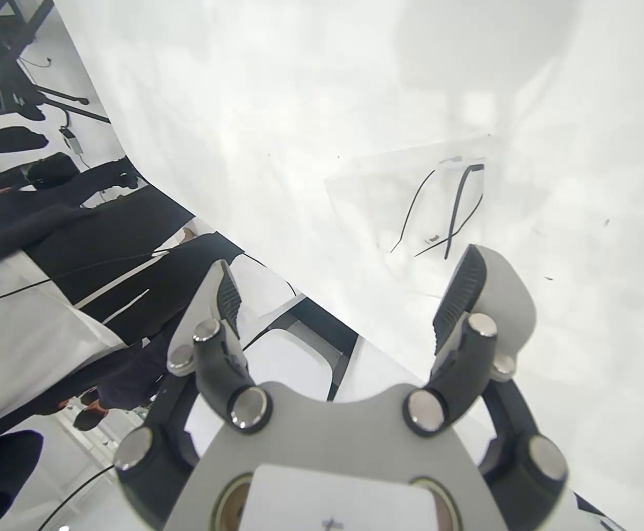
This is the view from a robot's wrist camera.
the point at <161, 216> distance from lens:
63 cm.
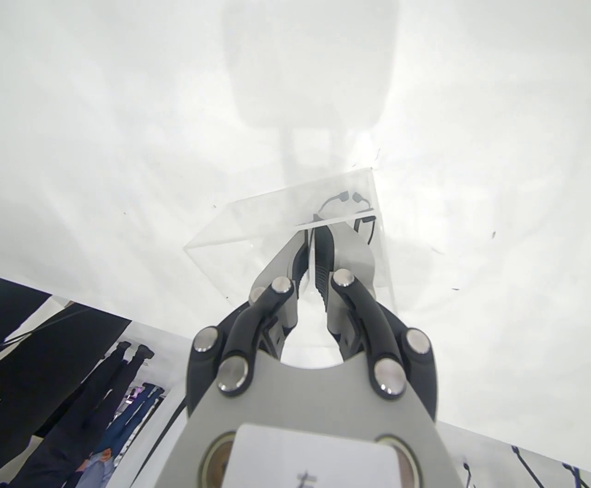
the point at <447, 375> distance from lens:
21 cm.
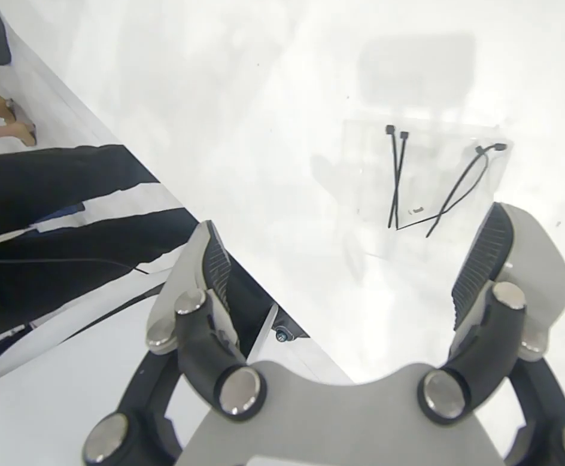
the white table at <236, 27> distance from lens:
20 cm.
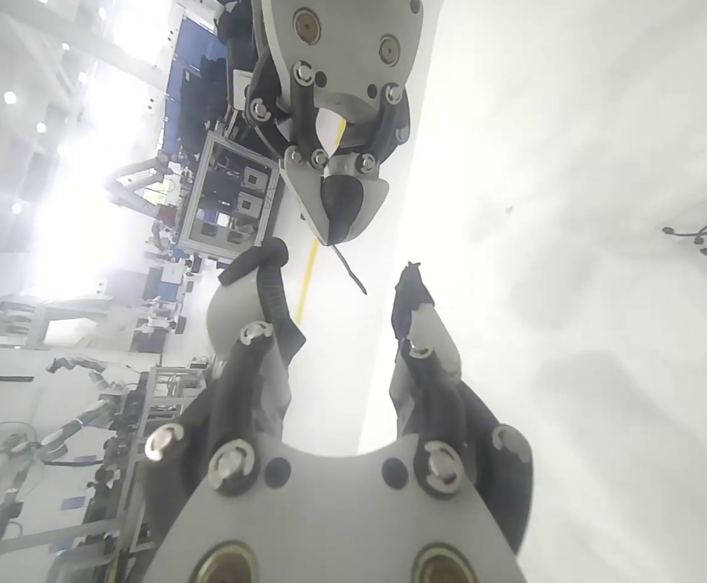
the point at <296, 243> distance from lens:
254 cm.
